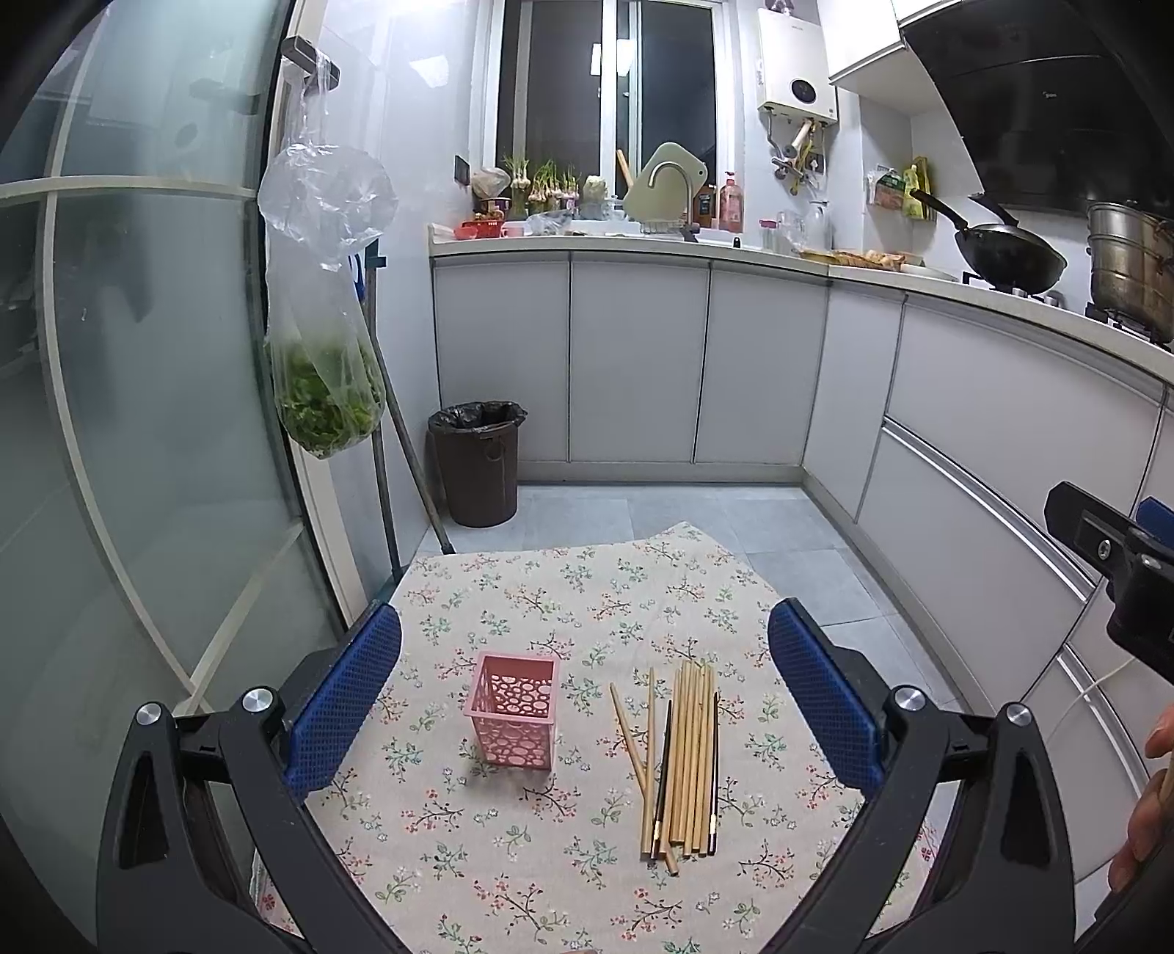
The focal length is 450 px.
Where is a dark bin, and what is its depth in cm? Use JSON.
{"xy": [475, 435], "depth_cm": 112.5}
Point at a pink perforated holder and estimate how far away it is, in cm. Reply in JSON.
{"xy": [511, 697], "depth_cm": 43.1}
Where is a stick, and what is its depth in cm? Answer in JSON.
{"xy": [650, 750], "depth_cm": 39.9}
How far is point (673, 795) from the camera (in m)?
0.35
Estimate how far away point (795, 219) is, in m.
1.48
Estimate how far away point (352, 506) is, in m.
0.78
